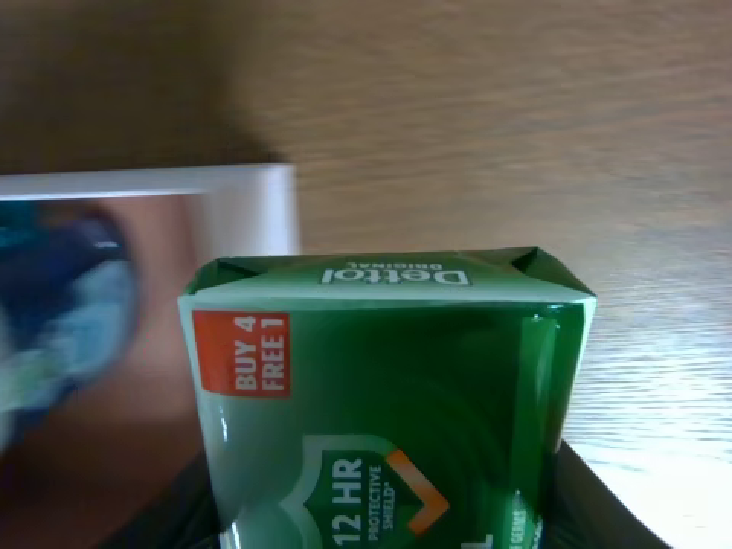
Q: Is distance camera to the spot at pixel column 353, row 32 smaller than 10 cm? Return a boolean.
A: False
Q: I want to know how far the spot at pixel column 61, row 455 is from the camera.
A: About 30.6 cm
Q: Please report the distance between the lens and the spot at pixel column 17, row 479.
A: About 30.3 cm
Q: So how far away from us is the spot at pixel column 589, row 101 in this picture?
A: About 21.4 cm
